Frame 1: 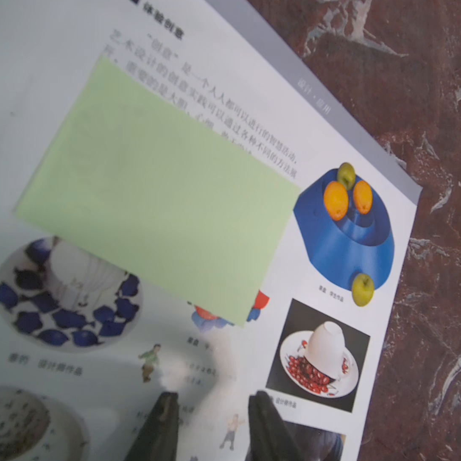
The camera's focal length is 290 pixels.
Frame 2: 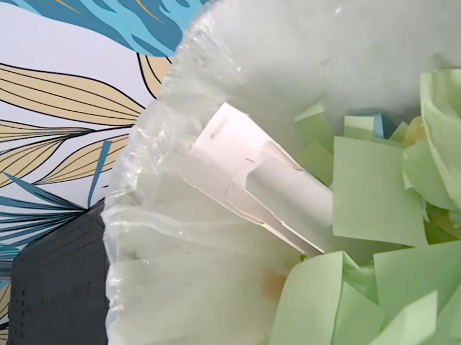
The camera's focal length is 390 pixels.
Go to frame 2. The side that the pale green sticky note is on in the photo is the right.
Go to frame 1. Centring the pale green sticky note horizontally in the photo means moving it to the right.
